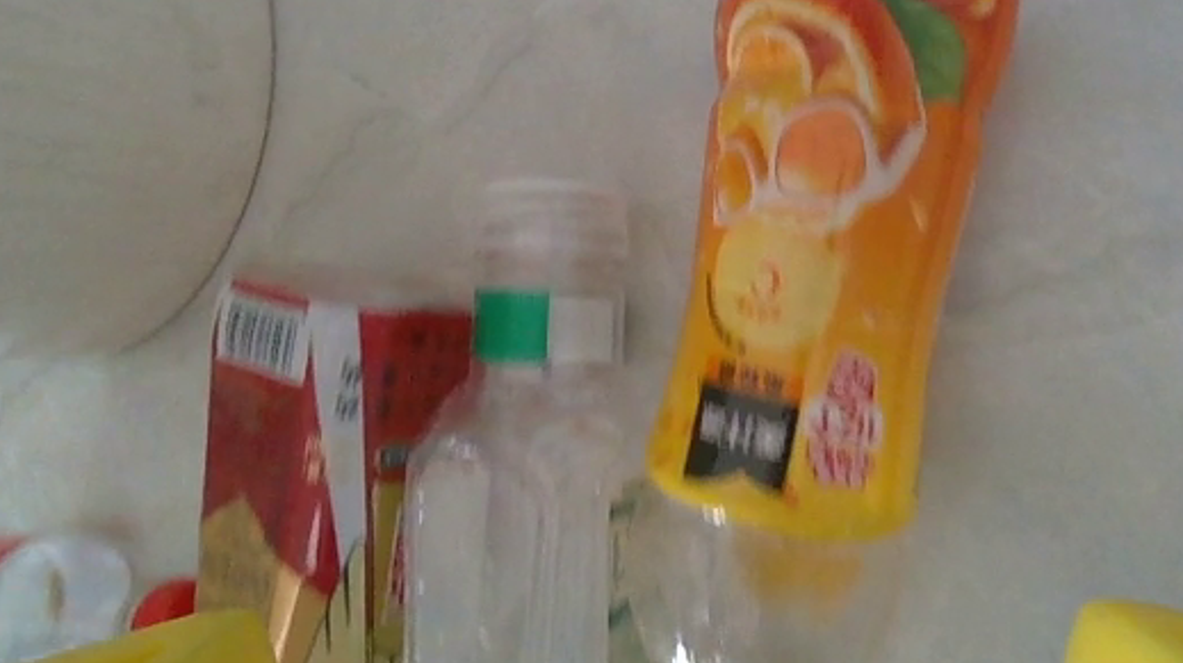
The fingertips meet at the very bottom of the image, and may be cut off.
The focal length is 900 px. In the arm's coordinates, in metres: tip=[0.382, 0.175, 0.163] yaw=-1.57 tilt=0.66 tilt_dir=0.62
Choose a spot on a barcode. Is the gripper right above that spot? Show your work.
Barcode: pixel (260, 333)
Spot straight below the gripper: (858, 518)
Gap right in the image: about -0.152 m
Gap up in the image: about 0.041 m
Image right, in the arm's axes = (cos(yaw), sin(yaw)) = (cos(-1.57), sin(-1.57)) = (0.001, -1.000)
Image up, in the arm's axes = (-sin(yaw), cos(yaw)) = (1.000, 0.001)
Move = gap right * image right + gap up * image up = -0.152 * (0.001, -1.000) + 0.041 * (1.000, 0.001) = (0.041, 0.152) m
New position = tip + move = (0.382, 0.175) + (0.041, 0.152) = (0.423, 0.327) m
Length of the move = sqrt(0.041^2 + 0.152^2) = 0.157 m
Lined up (within 0.02 m)? 0.157 >= 0.02, so no
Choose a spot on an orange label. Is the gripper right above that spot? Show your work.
Orange label: pixel (862, 28)
Spot straight below the gripper: (858, 518)
Gap right in the image: about 0.006 m
Gap up in the image: about 0.095 m
Image right, in the arm's axes = (cos(yaw), sin(yaw)) = (cos(-1.57), sin(-1.57)) = (0.001, -1.000)
Image up, in the arm's axes = (-sin(yaw), cos(yaw)) = (1.000, 0.001)
Move = gap right * image right + gap up * image up = 0.006 * (0.001, -1.000) + 0.095 * (1.000, 0.001) = (0.095, -0.006) m
New position = tip + move = (0.382, 0.175) + (0.095, -0.006) = (0.477, 0.169) m
Length of the move = sqrt(0.095^2 + (-0.006)^2) = 0.095 m
Lined up (within 0.02 m)? 0.095 >= 0.02, so no
